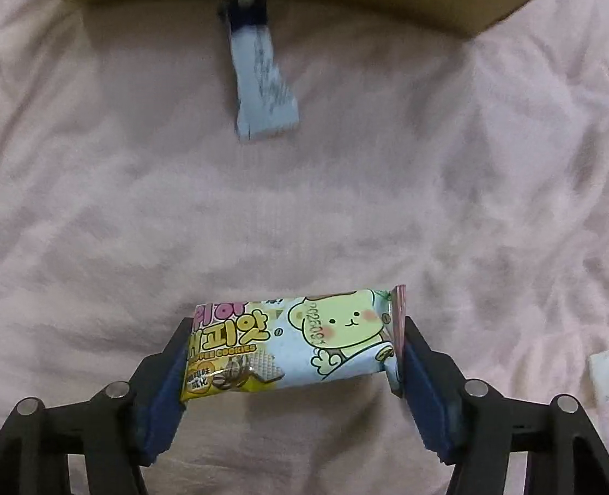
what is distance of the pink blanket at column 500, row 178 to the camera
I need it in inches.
5.3 in

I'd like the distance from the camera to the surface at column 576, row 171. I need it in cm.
12.9 cm

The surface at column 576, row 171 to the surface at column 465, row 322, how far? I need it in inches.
4.0 in

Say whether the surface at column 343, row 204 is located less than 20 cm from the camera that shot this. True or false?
True

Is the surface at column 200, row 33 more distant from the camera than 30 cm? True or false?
False

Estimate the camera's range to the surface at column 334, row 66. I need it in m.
0.151 m

